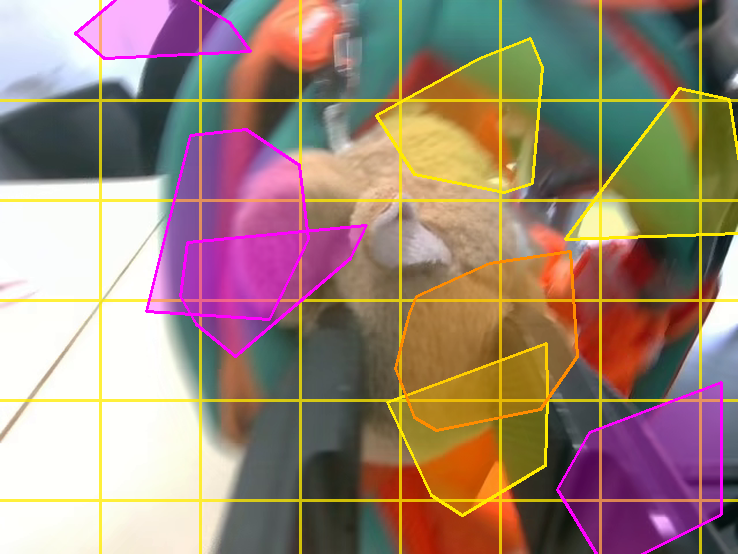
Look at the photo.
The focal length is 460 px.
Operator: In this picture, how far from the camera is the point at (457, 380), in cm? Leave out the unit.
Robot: 8.5
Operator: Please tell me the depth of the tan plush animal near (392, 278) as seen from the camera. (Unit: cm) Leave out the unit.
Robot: 8.3
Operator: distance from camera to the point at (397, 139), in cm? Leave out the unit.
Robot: 9.8
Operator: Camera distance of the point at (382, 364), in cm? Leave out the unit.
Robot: 8.4
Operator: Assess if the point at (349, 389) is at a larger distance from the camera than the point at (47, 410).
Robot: nope
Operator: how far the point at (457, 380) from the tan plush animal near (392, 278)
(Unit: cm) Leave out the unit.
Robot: 2.2
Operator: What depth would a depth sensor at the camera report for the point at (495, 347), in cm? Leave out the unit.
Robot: 8.5
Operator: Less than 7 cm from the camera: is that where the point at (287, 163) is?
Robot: nope
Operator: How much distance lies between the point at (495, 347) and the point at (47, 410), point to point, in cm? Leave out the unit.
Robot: 34.3
